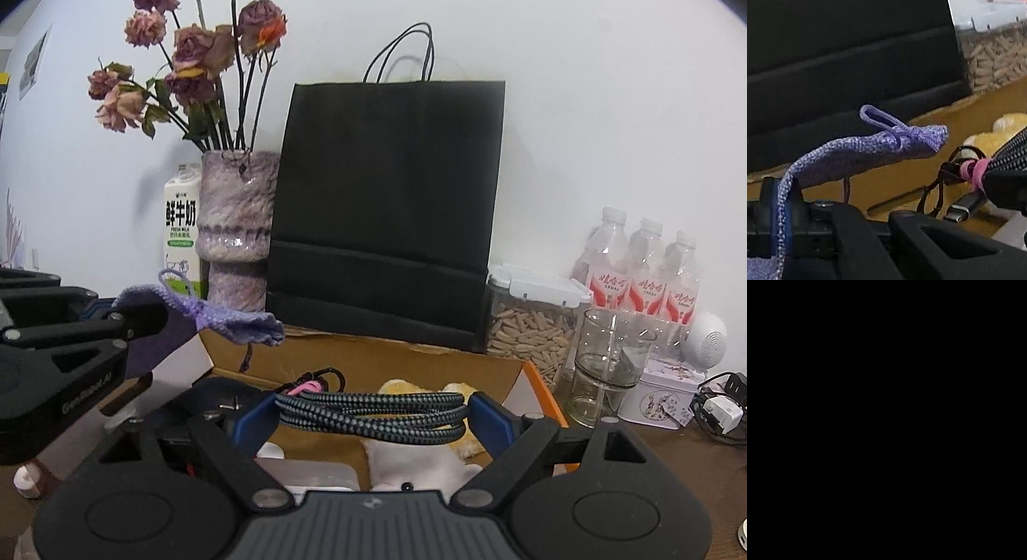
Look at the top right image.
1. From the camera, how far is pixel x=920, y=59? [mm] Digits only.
397
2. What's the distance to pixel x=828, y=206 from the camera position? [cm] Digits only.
10.6
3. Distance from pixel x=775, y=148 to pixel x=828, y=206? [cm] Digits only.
30.1
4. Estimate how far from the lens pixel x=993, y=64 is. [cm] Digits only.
42.7
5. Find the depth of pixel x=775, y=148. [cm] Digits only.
38.9
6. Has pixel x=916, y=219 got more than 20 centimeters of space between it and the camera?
No.
